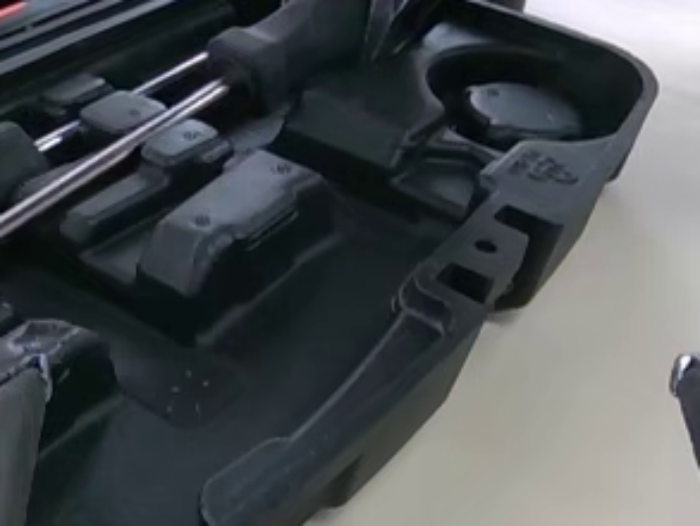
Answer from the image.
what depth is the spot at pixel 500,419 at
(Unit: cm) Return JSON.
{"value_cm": 19.2}
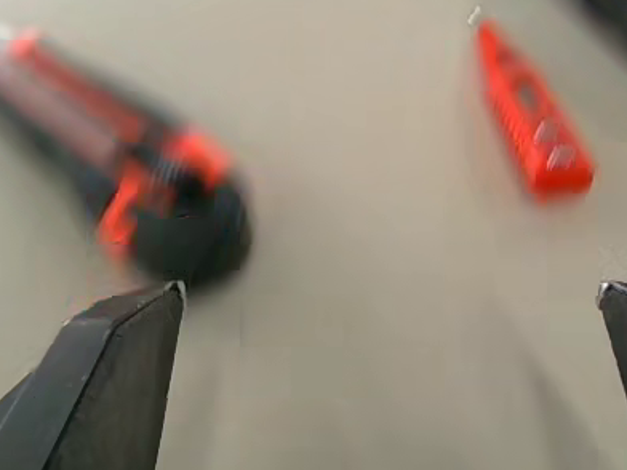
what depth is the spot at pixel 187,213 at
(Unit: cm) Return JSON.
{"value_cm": 15.1}
